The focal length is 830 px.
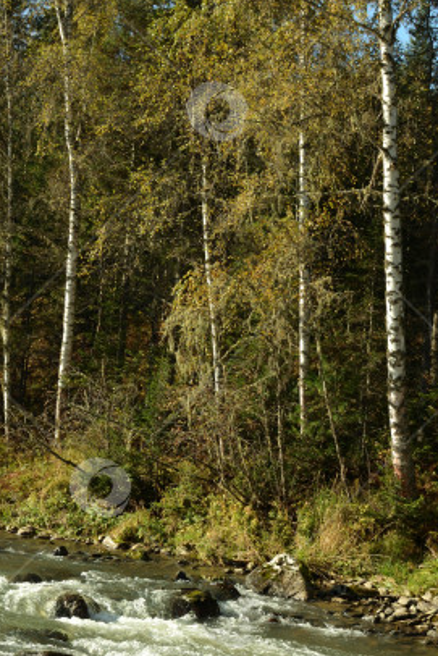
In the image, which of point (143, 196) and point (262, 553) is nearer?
point (262, 553)

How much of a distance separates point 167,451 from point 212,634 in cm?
623

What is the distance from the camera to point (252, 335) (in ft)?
44.7

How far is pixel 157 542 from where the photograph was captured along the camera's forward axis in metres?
13.1

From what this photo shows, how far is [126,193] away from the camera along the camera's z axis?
57.4 feet

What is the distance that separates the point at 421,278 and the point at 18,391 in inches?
426

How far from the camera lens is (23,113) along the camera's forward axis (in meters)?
18.9

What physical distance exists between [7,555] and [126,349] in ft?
35.1

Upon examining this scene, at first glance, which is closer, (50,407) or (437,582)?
(437,582)

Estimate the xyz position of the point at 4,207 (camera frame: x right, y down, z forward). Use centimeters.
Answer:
(-484, -269, 1871)

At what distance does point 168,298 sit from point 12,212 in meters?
4.26

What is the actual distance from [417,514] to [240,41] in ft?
30.0

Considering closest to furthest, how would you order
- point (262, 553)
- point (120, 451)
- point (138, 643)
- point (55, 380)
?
1. point (138, 643)
2. point (262, 553)
3. point (120, 451)
4. point (55, 380)

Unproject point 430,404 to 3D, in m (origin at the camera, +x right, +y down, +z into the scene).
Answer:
(3.40, 1.24, 13.35)

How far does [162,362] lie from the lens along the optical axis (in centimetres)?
1600

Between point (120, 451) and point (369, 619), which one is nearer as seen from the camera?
point (369, 619)

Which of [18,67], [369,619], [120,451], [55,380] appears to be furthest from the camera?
[55,380]

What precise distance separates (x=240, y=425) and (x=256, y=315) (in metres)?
1.90

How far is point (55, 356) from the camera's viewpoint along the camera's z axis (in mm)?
22732

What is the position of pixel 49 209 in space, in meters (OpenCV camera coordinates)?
(-4.00, -2.78, 19.62)

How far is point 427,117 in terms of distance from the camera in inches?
699

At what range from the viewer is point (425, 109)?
16982 millimetres

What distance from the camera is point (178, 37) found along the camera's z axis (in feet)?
51.5
